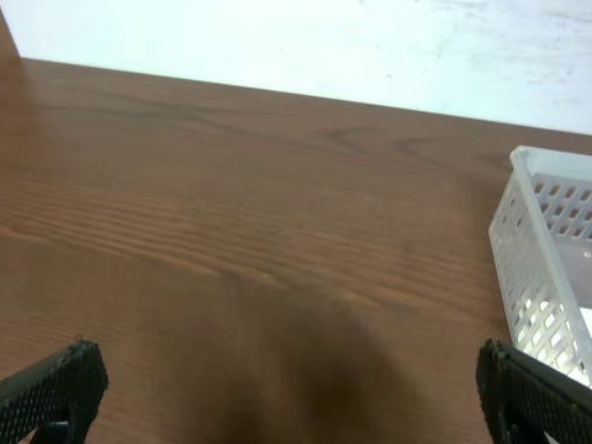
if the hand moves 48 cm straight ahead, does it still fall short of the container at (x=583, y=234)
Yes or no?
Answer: no
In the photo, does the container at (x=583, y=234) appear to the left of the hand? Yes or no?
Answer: no
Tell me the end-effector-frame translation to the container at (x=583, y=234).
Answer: right: 28.7 cm / down: 10.7 cm / forward: 26.9 cm
